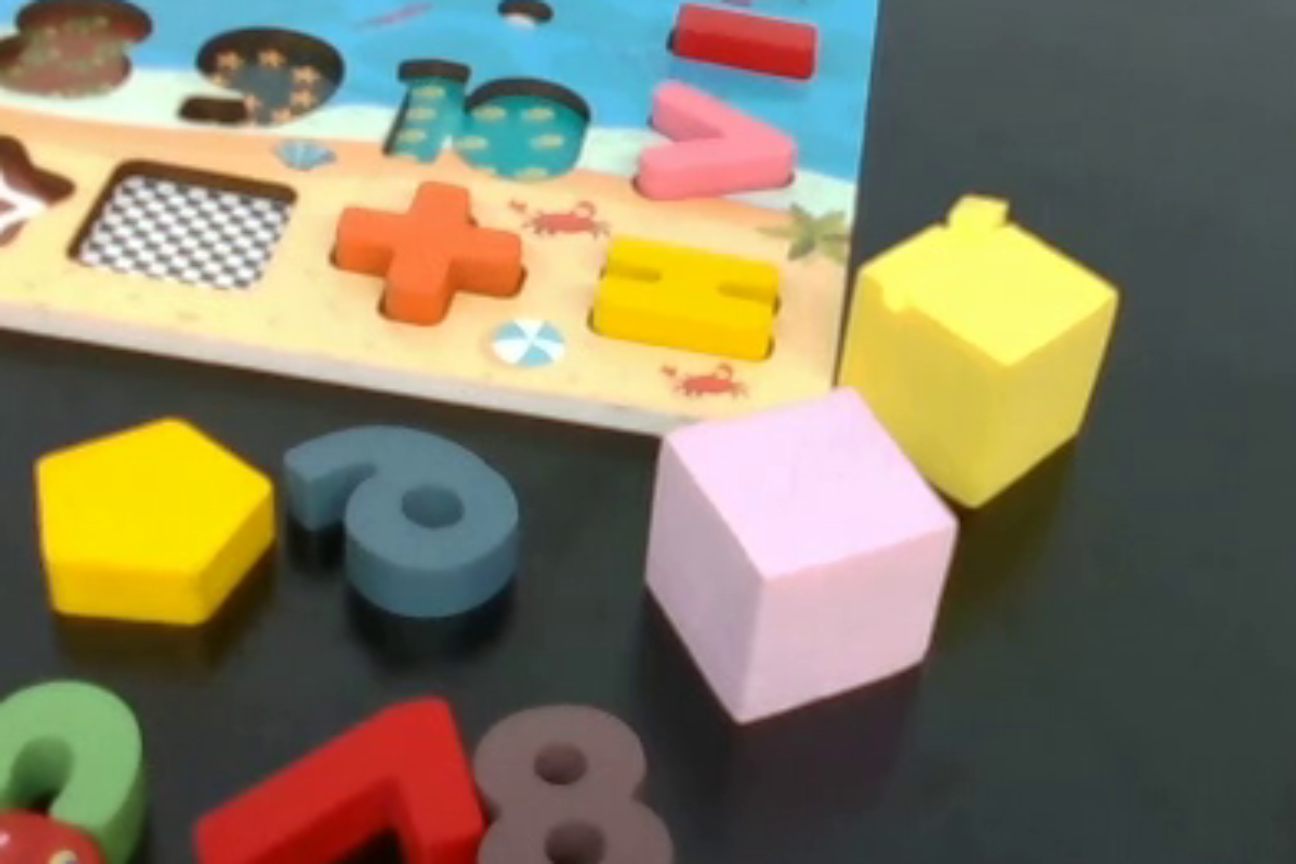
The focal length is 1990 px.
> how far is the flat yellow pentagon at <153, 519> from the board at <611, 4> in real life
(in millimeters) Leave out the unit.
180
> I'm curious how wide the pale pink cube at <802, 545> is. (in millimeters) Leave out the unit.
45
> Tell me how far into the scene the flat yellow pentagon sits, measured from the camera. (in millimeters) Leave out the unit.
271
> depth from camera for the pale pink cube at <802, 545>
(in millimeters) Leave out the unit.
267
